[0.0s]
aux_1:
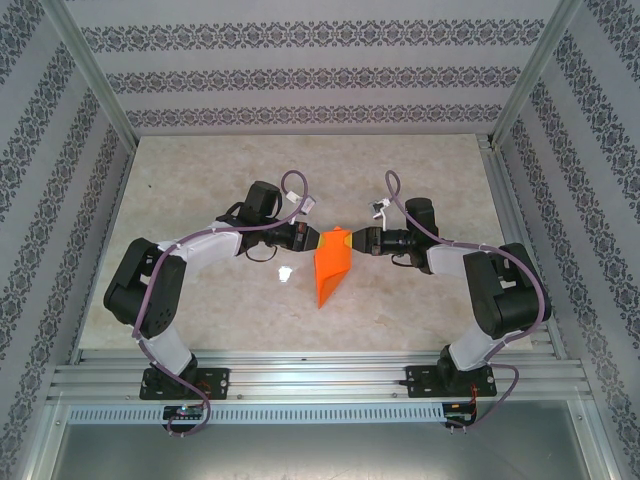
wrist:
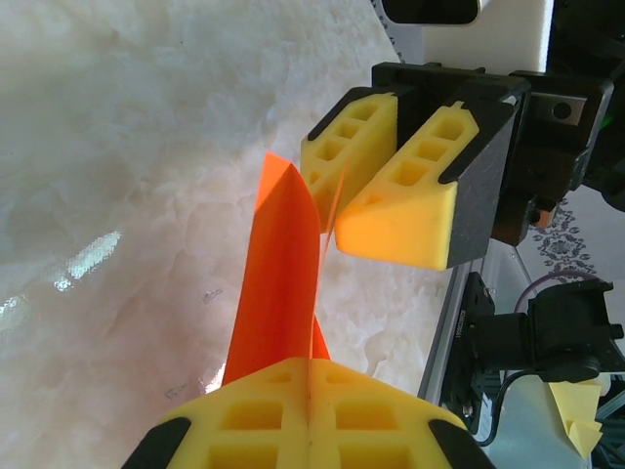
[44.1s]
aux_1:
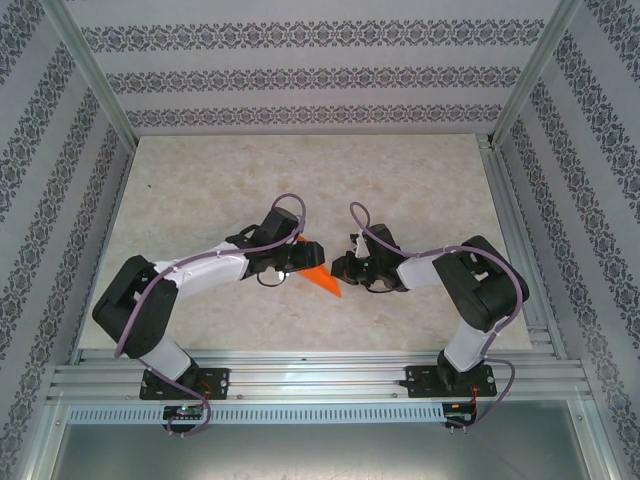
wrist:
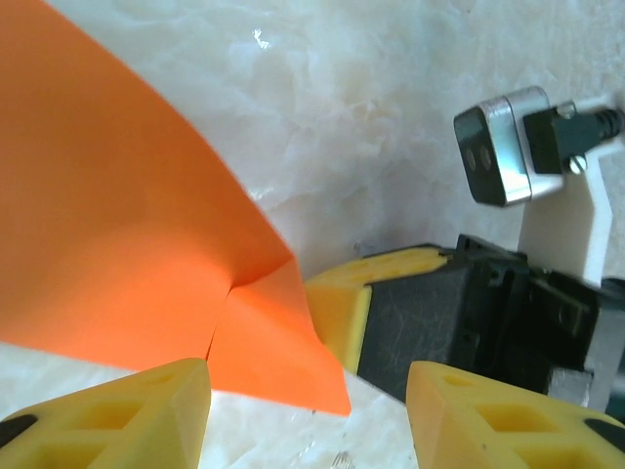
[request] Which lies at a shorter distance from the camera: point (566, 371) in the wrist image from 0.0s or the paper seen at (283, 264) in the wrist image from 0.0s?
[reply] The paper seen at (283, 264) in the wrist image from 0.0s.
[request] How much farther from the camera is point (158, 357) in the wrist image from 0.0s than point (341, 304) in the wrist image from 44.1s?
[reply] 5.7 centimeters.
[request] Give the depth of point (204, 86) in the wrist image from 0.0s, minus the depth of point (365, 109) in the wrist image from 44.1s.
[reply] 6.1 centimeters.
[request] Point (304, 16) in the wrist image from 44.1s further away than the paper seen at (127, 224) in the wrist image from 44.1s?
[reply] Yes.
